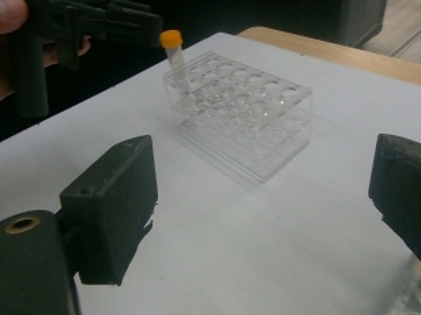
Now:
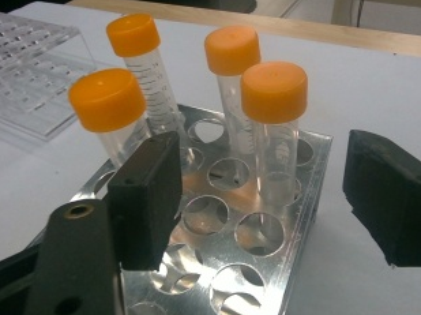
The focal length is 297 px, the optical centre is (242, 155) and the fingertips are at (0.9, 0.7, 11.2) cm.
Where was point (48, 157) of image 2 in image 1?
[267, 200]
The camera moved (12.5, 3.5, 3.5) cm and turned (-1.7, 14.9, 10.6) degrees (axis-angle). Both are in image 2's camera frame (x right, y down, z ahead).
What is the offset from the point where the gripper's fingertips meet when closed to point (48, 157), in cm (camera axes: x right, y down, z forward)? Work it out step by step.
In image 1: (267, 200)
Lens distortion: small
Corrected for the turn = (267, 200) rotated by (1.7, -14.9, -10.6) degrees = (197, 193)
Shift in x = 197 - 48 = 149 px
Pixels from centre = 197 - 242 = -45 px
Depth = (focal length · move right - pixels from centre · move ahead) / shift = (297 · 12.5 - (-45) · 3.5) / 149 = (3712.5 - (-157.5)) / 149 = 3870 / 149 = 26.0 cm
Right of the camera = (x - centre x) · depth / focal length = (48 - 242) · 26.0 / 297 = -17.0 cm
Down from the camera = (y - centre y) · depth / focal length = (157 - 155) · 26.0 / 297 = 0.2 cm
Offset = (right, down, depth) - fingertips = (-17.0, 0.2, 26.0) - (0.9, 0.7, 11.2) = (-17.9, -0.5, 14.8) cm
Between the fingers? no
